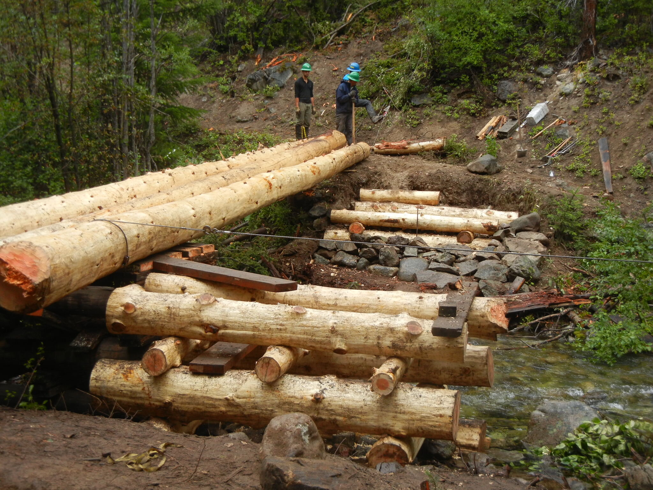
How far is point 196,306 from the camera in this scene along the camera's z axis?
198 inches

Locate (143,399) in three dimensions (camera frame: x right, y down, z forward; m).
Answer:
(-1.69, 1.42, 4.94)

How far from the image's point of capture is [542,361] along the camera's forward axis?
7539 millimetres

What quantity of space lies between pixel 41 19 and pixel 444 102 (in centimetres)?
1111

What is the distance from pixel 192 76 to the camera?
14.6 metres

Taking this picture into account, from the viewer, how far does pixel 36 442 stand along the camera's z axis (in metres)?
3.87

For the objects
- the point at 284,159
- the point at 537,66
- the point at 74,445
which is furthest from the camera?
the point at 537,66

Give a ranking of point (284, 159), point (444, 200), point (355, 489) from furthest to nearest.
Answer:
point (444, 200) → point (284, 159) → point (355, 489)

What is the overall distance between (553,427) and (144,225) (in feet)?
15.4

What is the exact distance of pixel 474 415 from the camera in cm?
597

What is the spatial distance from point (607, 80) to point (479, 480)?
43.3 feet

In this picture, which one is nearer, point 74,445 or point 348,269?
point 74,445

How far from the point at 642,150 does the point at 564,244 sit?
3.63 metres

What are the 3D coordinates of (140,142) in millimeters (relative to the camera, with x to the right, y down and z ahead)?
(-4442, -2436, 12766)

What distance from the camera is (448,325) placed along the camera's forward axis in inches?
177

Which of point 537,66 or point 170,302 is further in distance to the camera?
point 537,66

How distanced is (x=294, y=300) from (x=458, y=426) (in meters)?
2.01

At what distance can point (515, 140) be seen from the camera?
14383mm

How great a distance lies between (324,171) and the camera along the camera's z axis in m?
10.6

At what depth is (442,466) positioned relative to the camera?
479cm

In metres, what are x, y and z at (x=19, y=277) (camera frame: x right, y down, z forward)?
(-2.40, 0.25, 4.18)

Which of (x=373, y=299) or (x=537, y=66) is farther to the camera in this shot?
(x=537, y=66)

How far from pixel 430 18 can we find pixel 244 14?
32.7 ft
